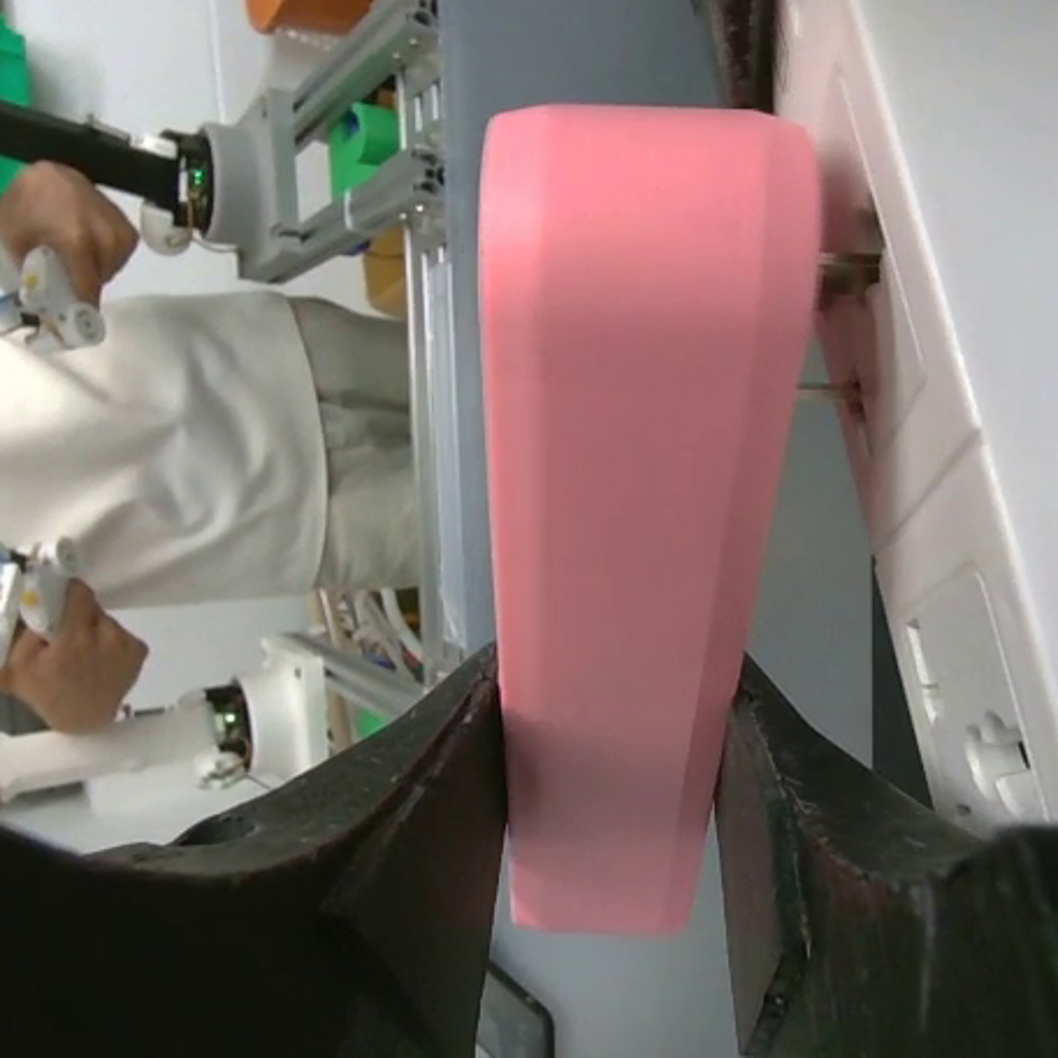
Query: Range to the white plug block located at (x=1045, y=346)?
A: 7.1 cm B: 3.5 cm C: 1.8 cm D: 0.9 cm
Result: A
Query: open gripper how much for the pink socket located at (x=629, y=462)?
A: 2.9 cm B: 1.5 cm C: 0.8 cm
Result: A
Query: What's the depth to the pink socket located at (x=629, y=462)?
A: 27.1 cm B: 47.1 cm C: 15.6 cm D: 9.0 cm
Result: D
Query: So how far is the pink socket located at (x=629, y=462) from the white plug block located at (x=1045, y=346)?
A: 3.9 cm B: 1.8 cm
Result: A
